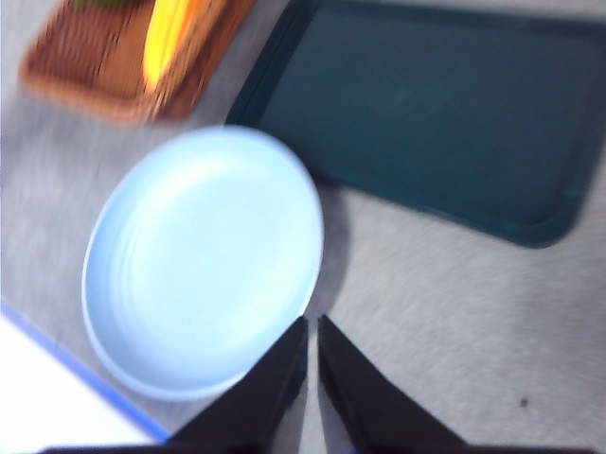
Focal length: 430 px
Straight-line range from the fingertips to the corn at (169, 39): 310 millimeters.
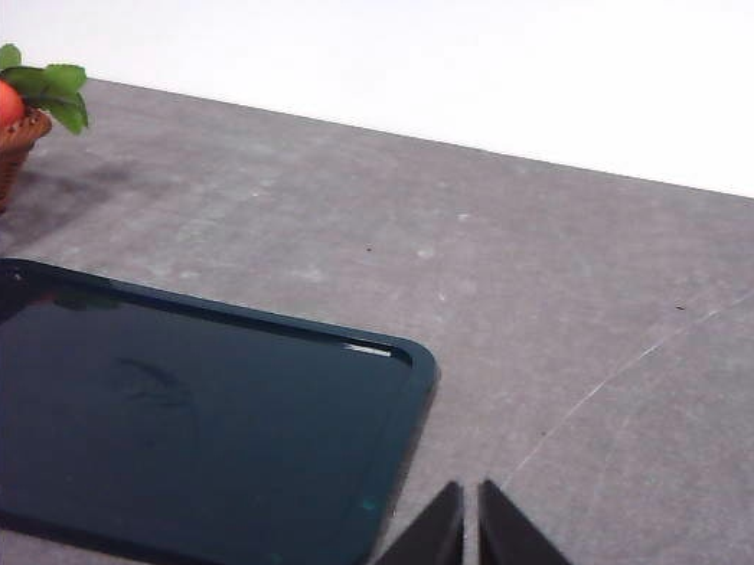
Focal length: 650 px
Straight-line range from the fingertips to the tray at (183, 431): 207 millimeters.
